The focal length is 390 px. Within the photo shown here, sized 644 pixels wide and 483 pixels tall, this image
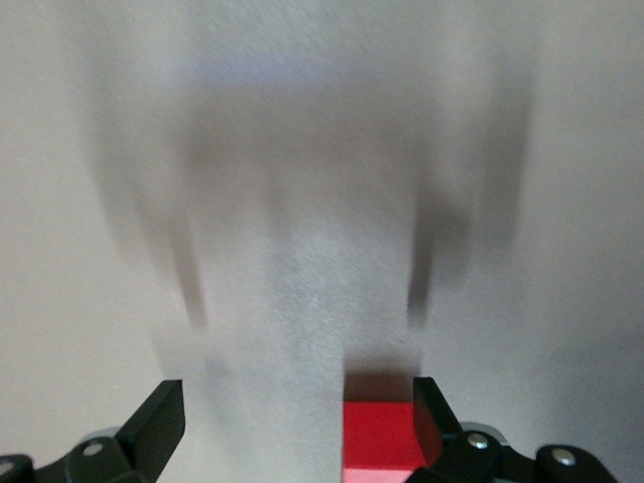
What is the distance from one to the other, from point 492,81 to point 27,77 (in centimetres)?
15.5

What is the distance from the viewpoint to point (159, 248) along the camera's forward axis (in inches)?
6.12

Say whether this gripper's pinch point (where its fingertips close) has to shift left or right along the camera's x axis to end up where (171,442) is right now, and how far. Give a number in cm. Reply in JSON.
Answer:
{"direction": "left", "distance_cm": 4.3}

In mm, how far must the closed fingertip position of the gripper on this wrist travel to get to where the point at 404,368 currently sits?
50

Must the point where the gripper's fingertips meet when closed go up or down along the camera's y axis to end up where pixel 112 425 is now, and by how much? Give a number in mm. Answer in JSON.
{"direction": "down", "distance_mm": 34}

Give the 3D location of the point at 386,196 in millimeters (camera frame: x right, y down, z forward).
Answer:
(23, -17, 144)

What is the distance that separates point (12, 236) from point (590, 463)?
0.21 metres

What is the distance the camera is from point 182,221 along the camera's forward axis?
150mm

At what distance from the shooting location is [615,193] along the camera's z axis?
14.2cm

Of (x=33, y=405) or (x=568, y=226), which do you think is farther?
(x=33, y=405)

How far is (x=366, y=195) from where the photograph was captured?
0.14 m

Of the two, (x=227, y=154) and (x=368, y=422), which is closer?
(x=227, y=154)

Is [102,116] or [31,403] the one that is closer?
[102,116]

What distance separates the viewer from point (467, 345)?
0.565 ft

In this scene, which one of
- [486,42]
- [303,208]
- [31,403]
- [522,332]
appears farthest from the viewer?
[31,403]

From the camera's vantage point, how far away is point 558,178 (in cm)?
14.0

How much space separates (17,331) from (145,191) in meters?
0.10

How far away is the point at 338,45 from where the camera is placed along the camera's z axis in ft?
0.41

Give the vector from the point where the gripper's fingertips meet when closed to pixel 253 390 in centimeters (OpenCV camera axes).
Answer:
(-2.3, 1.1, 2.2)

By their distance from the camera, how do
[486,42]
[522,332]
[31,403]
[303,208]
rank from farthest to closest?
[31,403] > [522,332] > [303,208] > [486,42]

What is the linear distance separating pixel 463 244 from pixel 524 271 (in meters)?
0.03

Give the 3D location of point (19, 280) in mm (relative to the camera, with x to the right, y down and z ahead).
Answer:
(-129, 16, 163)

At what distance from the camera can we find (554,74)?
0.13 m

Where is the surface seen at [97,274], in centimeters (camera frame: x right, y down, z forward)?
(-9.5, 1.3, 16.1)

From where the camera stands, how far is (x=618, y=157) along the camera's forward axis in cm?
13.6

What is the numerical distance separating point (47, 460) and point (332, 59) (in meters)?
0.25
